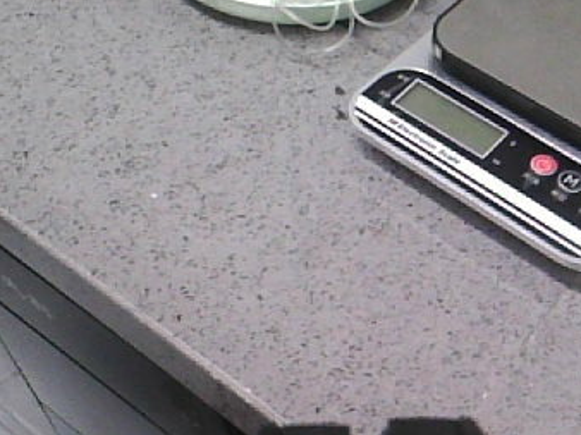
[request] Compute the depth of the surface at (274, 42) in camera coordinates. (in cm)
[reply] approx. 46.7 cm
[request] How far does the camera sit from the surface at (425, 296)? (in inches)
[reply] approx. 14.4 in
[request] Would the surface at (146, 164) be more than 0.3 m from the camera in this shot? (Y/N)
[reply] Y
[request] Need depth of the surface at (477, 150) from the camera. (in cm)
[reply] approx. 38.9 cm
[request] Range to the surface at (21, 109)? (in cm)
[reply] approx. 43.7 cm
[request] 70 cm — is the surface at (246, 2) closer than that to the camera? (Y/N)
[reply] Y
